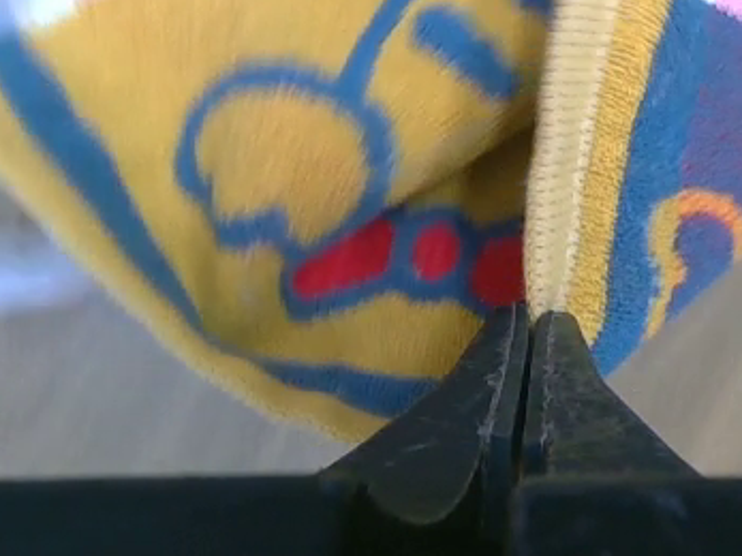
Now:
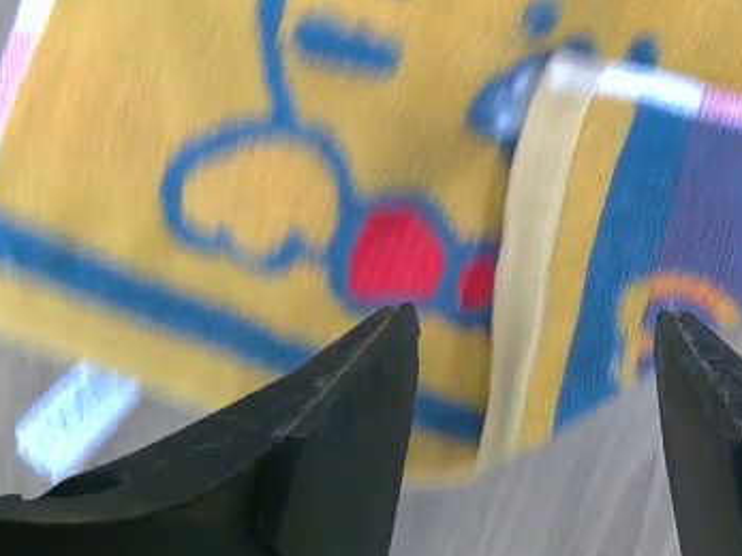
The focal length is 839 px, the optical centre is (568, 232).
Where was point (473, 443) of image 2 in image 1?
out of view
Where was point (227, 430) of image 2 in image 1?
on the gripper
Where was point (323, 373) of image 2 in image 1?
on the gripper
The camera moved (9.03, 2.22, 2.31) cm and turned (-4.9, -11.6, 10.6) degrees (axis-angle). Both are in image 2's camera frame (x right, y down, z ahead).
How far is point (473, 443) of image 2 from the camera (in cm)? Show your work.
Match in image 1: out of view, so can't triangulate
Depth ≈ 23.4 cm
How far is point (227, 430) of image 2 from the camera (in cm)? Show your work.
Match in image 1: it moves with the camera, so can't triangulate
Depth ≈ 9.0 cm
